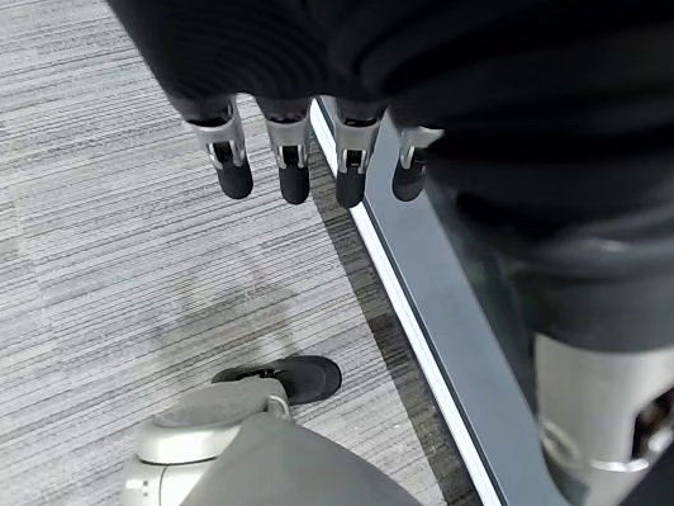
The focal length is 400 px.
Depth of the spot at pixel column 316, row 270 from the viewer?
Close to 66.1 centimeters.
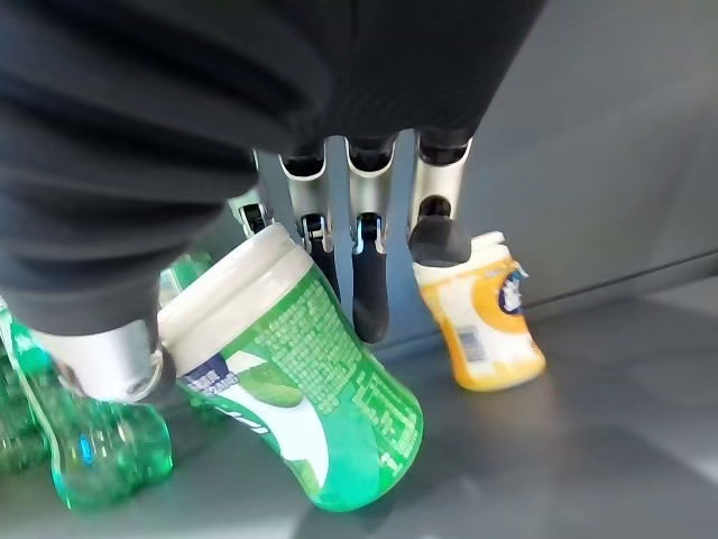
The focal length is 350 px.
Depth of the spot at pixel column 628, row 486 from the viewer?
Close to 11.6 centimeters.
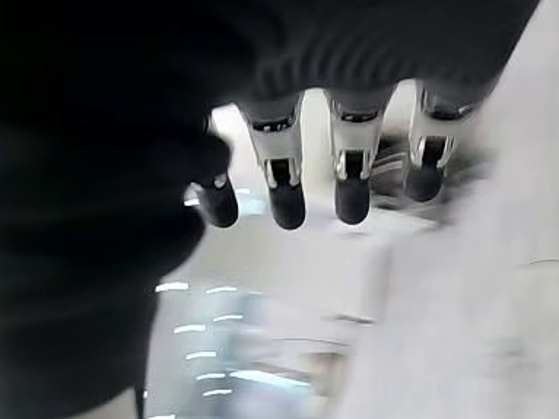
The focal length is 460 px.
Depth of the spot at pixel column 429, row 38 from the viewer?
Close to 7.4 centimeters.
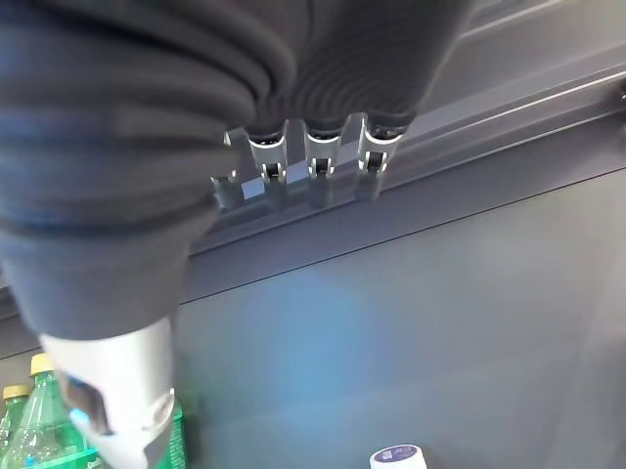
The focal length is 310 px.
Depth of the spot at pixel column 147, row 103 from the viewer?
Close to 4.6 centimeters.
